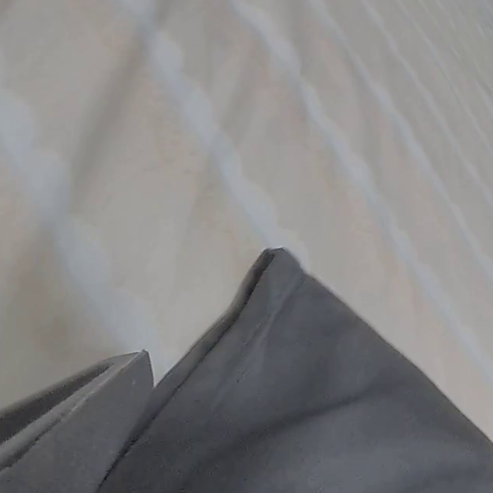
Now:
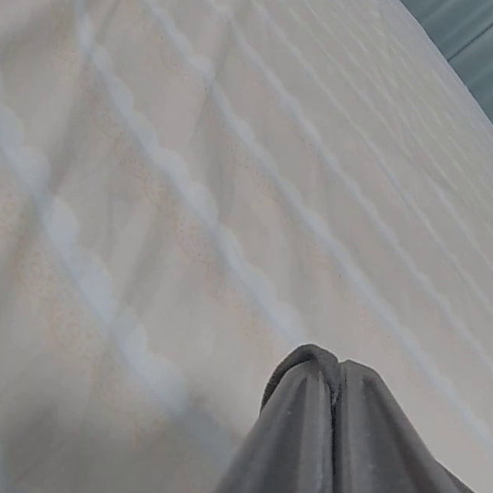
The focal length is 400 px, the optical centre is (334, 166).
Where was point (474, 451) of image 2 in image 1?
out of view
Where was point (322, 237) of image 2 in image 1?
[386, 108]
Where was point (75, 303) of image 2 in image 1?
[179, 124]
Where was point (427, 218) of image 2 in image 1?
[473, 115]
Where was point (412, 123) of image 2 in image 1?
[459, 30]
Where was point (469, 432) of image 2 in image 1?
out of view
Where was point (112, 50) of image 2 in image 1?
out of view
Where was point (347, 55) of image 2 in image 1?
out of view
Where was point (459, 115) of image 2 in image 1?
out of view
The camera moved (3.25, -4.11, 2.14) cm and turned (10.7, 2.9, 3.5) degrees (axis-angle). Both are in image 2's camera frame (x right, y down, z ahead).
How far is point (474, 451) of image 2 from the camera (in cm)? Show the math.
Match in image 1: out of view, so can't triangulate
Depth by eye ≈ 26.9 cm
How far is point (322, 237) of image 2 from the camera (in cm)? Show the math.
Match in image 1: (386, 108)
Lens distortion: small
Without the rotation = (386, 108) rotated by (-10.7, -2.9, -3.5) degrees = (364, 181)
Parallax in y = 181 - 237 = -56 px
Pixels from centre = 181 - 166 = 15 px
Depth = (focal length × move down - pixels from centre × move ahead) / parallax = (400 × (-4.11) - 15 × 2.14) / (-56) = (-1644 - 32.1) / (-56) = -1676.1 / (-56) = 29.9 cm
